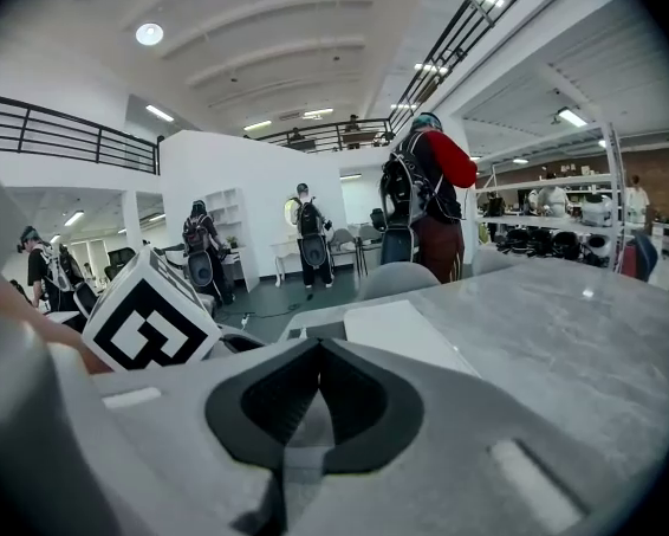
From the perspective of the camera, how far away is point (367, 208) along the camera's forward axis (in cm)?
529.5

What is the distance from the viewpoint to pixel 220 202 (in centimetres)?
287.3

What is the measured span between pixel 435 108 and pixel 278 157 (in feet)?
9.549

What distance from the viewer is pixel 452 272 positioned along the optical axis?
3.149 feet

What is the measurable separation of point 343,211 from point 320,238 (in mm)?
747

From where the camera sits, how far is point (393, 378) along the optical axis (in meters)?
0.066

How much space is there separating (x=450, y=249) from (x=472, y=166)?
466mm

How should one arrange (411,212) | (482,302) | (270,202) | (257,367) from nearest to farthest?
(257,367), (482,302), (411,212), (270,202)

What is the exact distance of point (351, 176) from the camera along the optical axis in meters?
4.989

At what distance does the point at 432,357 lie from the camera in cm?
21.0

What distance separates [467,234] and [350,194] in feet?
11.565

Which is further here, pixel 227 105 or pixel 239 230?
pixel 227 105

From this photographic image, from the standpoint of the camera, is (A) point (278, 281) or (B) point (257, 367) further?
(A) point (278, 281)

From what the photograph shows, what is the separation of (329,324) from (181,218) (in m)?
4.300

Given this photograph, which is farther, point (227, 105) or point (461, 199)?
point (227, 105)

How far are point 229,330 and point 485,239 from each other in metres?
4.235

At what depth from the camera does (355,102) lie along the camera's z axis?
4.516 metres

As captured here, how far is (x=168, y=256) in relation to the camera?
2.644m

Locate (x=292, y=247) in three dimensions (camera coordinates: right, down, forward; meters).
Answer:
(-0.749, -0.355, 3.109)

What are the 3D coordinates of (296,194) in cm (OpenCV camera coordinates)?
(-69.0, -132.2, 300.9)

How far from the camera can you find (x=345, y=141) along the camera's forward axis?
14.152 ft

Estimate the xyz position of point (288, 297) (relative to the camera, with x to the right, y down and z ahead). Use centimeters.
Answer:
(-67.7, 44.8, 261.3)

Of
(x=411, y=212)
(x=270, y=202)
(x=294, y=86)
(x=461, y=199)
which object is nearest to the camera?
(x=411, y=212)
